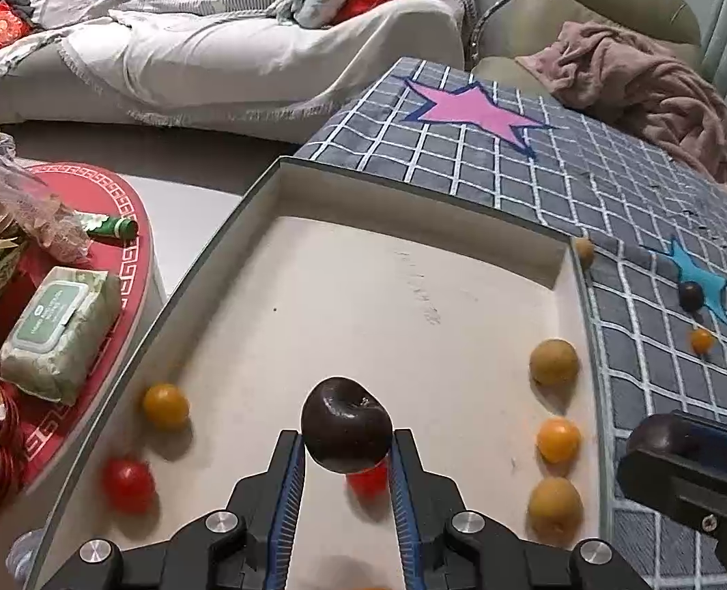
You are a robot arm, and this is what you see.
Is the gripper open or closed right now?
The gripper is partly closed, with its fingers on either side of a dark, round fruit-like object.
I want to know how far the spot at pixel (x=496, y=517) is from the camera. No need to be exact.
The camera is 16 centimetres from the spot at pixel (x=496, y=517).
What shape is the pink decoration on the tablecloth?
Star
Which is more close to camera, the tray at (x=410, y=303) or the cloth at (x=649, y=194)?
Pretty sure it's the tray.
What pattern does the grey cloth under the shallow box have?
It has a grid of white lines crossing over the grey.
What's the 3D distance the tray at (x=410, y=303) to the cloth at (x=649, y=194)? No need to be exact.
~41 centimetres
What is the depth value of the dark plum at (x=347, y=425)? No need to be exact.
11 centimetres.
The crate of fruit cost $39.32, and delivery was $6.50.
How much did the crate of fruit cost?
It cost $39.32
